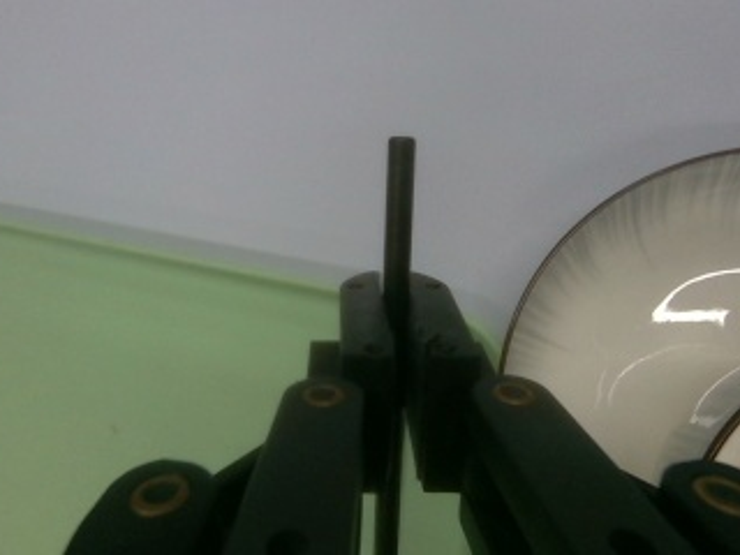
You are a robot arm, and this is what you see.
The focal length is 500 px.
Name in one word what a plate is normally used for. Eating
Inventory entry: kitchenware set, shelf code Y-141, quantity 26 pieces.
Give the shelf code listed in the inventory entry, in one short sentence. The shelf code is Y-141.
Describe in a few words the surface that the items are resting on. A plain, pale whitish surface
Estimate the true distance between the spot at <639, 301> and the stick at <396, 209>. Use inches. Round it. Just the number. 5
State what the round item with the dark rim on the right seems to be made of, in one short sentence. It seems to be made of glazed ceramic.
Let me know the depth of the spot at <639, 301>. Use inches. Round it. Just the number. 7
